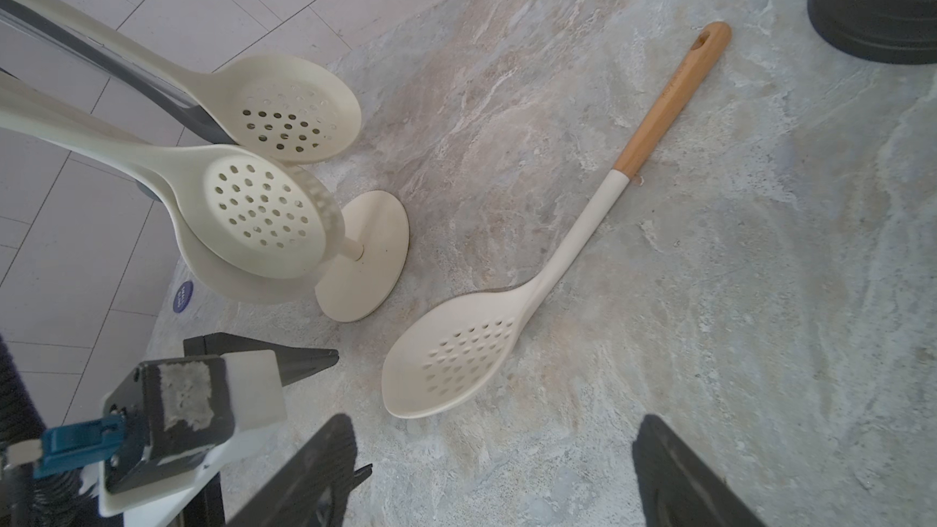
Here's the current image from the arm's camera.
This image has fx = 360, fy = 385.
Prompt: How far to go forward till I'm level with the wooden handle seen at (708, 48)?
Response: 230 mm

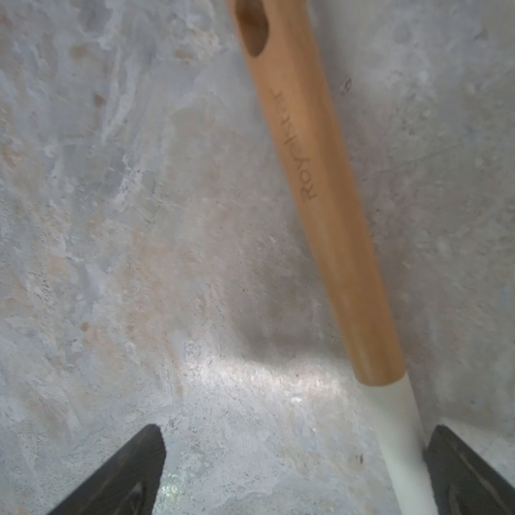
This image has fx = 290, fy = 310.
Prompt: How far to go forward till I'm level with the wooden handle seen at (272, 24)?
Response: 33 mm

